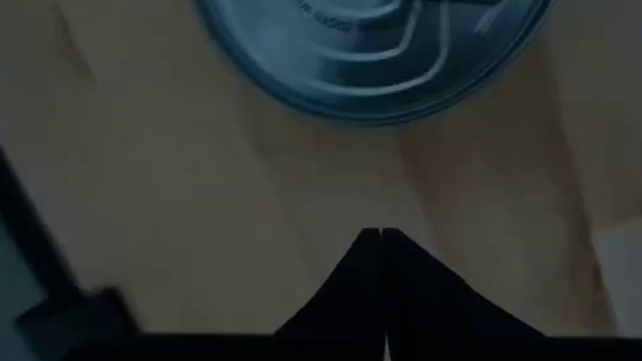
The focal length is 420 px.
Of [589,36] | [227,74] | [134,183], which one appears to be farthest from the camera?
[134,183]

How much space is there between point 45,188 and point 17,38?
0.06m

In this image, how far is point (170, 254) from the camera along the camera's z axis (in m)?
0.16

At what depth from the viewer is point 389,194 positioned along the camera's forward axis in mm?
133

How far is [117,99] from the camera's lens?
0.487 ft

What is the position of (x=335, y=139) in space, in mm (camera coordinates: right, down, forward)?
(5, -13, 132)

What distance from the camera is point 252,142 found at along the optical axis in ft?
0.46

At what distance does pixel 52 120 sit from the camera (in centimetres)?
15.8

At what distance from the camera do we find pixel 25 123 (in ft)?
0.53

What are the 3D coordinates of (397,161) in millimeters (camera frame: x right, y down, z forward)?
(24, -6, 129)

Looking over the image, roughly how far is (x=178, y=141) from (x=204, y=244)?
0.04 meters

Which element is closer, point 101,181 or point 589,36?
point 589,36

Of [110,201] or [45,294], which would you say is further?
[45,294]

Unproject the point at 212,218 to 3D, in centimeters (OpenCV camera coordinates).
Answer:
(-3.9, 1.4, 15.3)

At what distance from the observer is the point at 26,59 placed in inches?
6.03

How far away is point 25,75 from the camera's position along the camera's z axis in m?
0.15

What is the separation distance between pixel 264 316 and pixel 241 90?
0.08 metres

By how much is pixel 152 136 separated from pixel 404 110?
0.09 m

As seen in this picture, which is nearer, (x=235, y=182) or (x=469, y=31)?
(x=469, y=31)

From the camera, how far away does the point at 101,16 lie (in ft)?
0.46

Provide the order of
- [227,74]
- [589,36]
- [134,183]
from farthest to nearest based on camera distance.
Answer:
[134,183], [227,74], [589,36]
